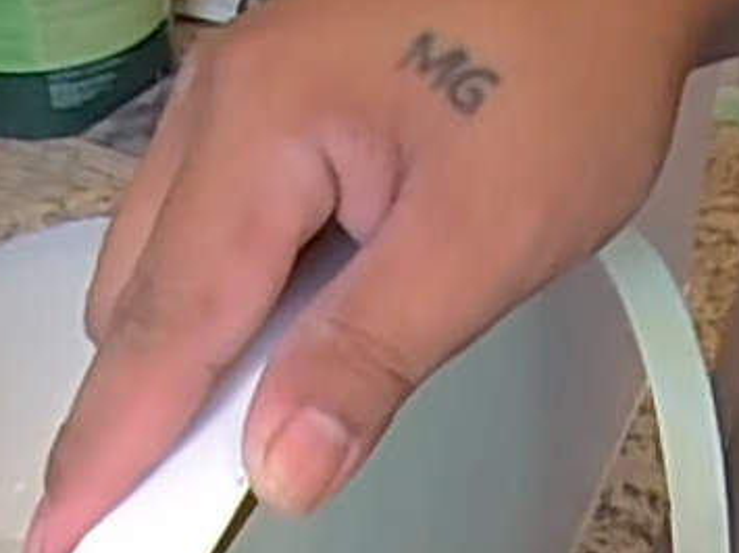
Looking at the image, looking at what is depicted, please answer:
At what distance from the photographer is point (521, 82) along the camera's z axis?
23.4cm

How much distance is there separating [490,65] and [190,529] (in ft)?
0.295

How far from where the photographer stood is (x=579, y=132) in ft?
0.775

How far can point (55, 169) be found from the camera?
0.882 metres

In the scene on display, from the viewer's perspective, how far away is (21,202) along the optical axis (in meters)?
0.863

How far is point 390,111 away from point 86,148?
2.218 ft

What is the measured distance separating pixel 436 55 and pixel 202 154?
0.041m

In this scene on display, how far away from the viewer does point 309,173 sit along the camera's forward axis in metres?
0.235

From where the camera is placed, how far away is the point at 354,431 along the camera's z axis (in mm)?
243

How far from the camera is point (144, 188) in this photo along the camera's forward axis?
0.840 ft

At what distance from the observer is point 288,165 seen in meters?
0.233

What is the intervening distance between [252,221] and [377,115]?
0.086ft

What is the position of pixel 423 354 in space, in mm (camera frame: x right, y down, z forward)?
(9, 13, 241)

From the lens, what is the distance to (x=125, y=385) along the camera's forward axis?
23.4 centimetres

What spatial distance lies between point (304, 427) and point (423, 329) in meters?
0.025

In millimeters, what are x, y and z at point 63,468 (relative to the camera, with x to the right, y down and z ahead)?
(-51, 32, 240)

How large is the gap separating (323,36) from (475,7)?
0.083 ft

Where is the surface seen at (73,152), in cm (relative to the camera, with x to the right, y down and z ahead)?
(-18.3, -7.6, 88.6)
